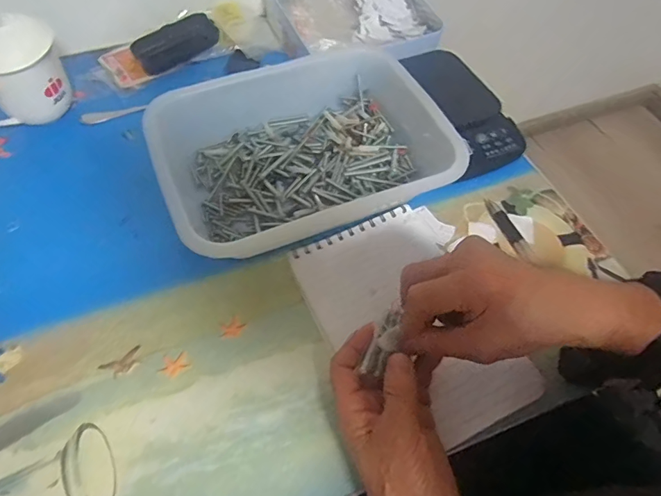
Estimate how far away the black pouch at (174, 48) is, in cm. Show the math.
Edge pixels: (138, 61), (215, 24)
Physical size ~ 11.1 cm
Size in the image = sqrt((215 - 138)**2 + (61 - 24)**2) = 85 px
Focal length ~ 430 px
Distance from the camera = focal length * physical size / size in the image = 430 * 11.1 / 85 = 56.2 cm
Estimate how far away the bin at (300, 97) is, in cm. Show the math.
Edge pixels: (163, 198), (437, 105)
Physical size ~ 30.7 cm
Size in the image = sqrt((437 - 163)**2 + (198 - 105)**2) = 289 px
Distance from the camera = focal length * physical size / size in the image = 430 * 30.7 / 289 = 45.7 cm
